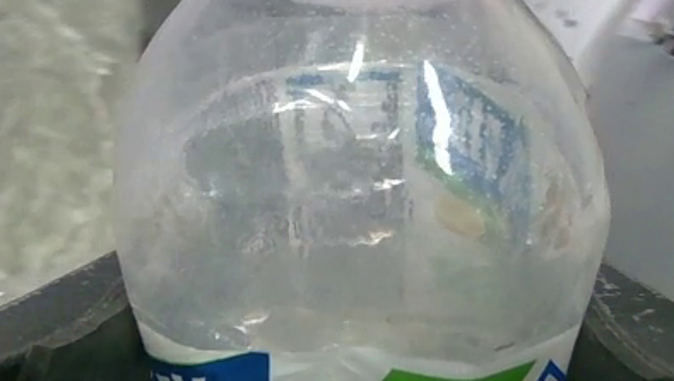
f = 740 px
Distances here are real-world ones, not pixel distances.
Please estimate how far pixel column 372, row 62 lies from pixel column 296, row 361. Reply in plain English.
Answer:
From pixel column 372, row 62 to pixel column 296, row 361 it is 3.4 centimeters.
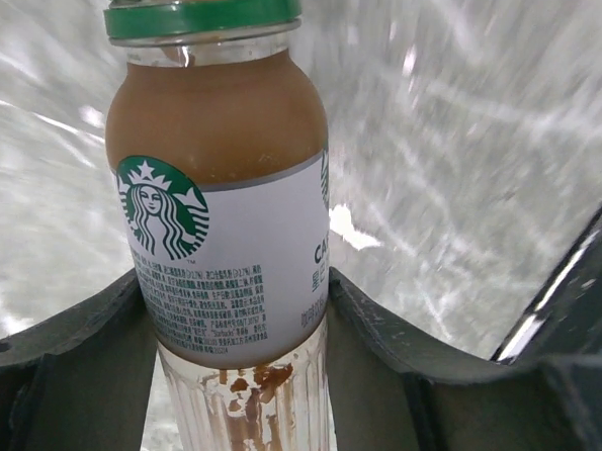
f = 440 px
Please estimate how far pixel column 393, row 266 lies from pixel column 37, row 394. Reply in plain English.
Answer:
From pixel column 393, row 266 to pixel column 37, row 394 it is 20.1 centimeters.
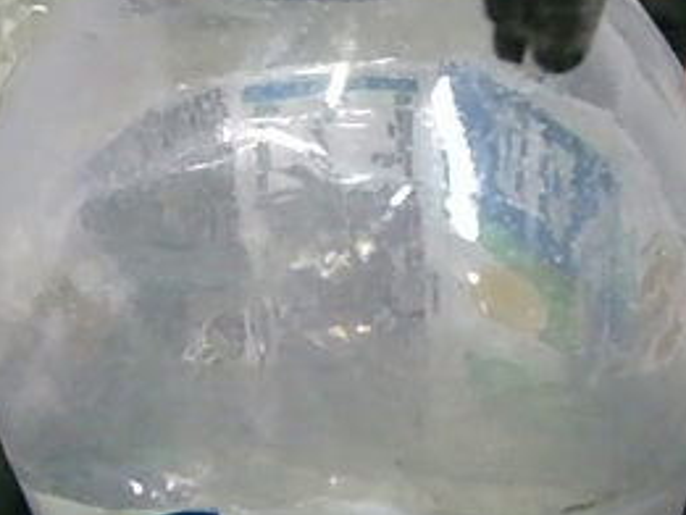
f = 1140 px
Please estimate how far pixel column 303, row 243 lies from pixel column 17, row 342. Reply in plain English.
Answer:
From pixel column 303, row 243 to pixel column 17, row 342 it is 2.5 centimeters.
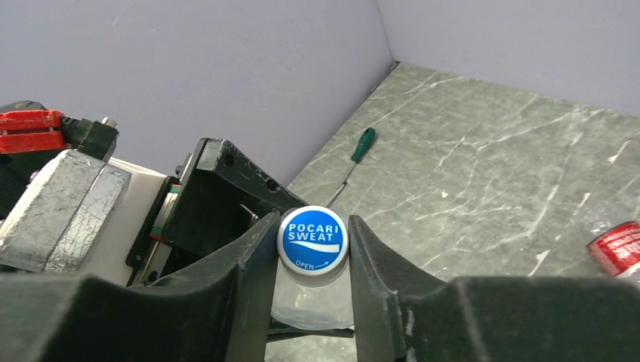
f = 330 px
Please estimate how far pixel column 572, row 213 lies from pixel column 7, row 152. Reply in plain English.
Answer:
From pixel column 572, row 213 to pixel column 7, row 152 it is 61.1 centimeters.
